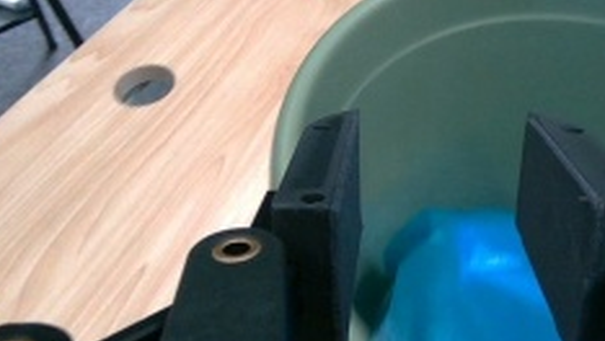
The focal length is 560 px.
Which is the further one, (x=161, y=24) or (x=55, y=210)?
(x=161, y=24)

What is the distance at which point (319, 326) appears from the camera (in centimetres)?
8.2

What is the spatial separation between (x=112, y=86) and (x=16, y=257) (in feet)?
0.529

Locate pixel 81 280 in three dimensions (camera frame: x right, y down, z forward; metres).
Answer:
(-0.138, 0.069, 0.388)

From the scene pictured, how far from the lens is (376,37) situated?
0.221 m

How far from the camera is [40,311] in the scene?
0.378 m

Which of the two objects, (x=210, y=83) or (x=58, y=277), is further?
(x=210, y=83)

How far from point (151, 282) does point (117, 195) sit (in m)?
0.080

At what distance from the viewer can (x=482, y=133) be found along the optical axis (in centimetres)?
26.3

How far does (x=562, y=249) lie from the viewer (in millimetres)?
81

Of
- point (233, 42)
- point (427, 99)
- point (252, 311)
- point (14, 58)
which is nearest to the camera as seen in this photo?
point (252, 311)

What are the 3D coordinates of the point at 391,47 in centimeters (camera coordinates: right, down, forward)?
(3.8, -5.1, 23.1)

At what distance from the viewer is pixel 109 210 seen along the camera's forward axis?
0.419m

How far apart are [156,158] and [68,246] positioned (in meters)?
0.085

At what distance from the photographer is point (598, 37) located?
0.798 ft

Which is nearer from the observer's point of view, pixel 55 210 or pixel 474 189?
pixel 474 189

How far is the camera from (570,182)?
0.079 metres

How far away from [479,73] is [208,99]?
27.6cm

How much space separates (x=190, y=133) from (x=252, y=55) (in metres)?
0.098

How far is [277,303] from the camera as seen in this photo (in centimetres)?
6.3

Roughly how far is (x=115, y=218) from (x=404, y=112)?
0.249m

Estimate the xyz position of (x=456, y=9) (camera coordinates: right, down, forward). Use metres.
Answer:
(0.068, -0.071, 0.238)

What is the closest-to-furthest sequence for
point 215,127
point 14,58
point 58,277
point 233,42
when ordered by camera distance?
point 58,277 < point 215,127 < point 233,42 < point 14,58
